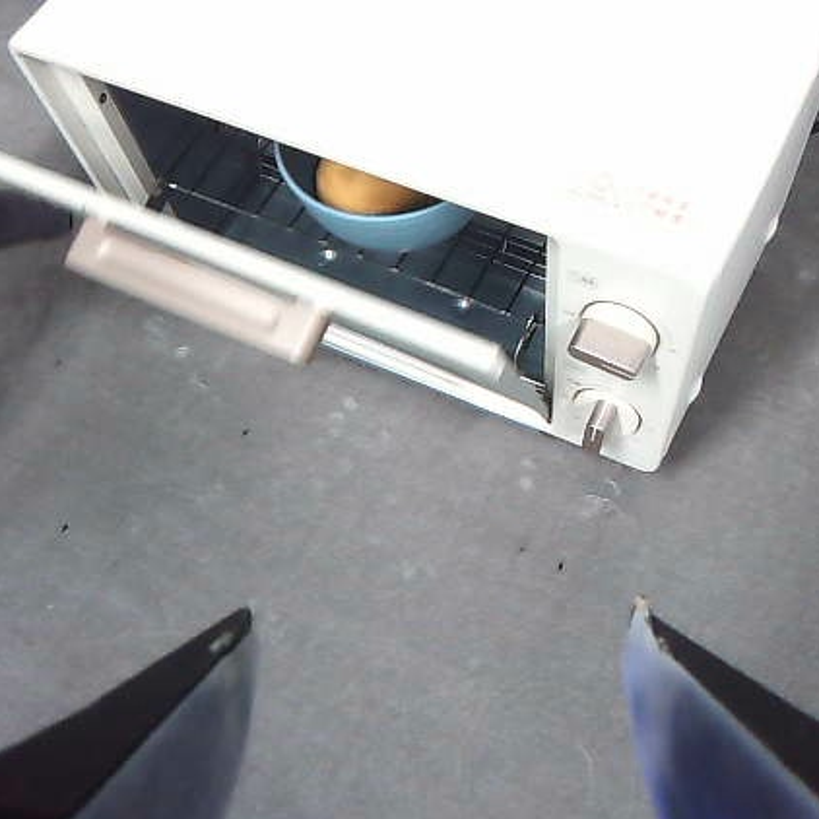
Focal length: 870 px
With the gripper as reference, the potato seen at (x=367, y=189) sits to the left.
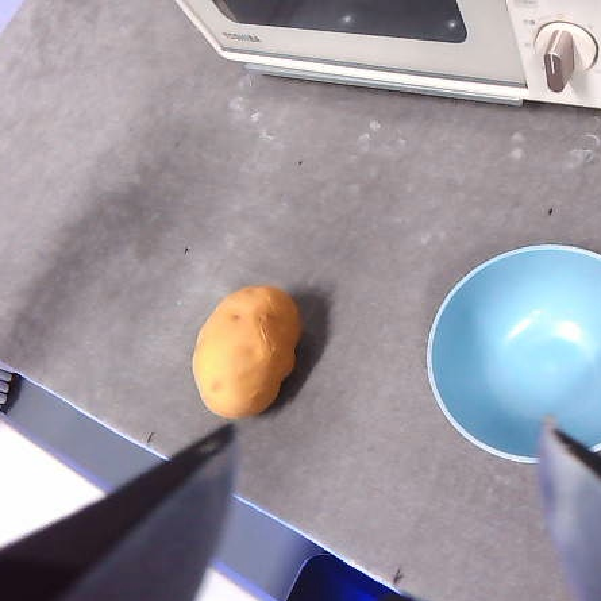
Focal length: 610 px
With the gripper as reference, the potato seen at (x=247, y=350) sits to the left.
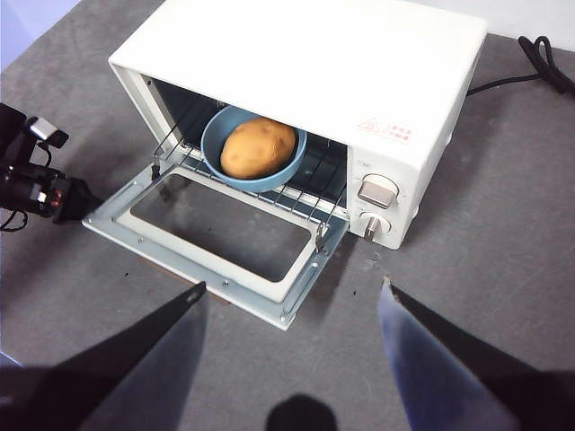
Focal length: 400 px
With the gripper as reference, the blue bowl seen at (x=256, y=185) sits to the left.
